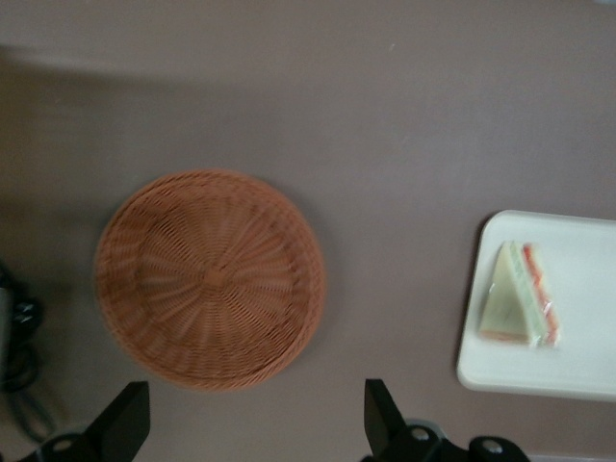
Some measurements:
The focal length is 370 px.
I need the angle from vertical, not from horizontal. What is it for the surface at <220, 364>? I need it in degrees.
around 42 degrees
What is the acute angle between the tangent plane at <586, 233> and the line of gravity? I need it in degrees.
around 89 degrees
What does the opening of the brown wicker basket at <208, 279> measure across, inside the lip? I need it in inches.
around 11 inches
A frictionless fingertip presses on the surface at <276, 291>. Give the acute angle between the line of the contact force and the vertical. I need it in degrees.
around 5 degrees
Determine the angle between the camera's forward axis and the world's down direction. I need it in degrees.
around 8 degrees
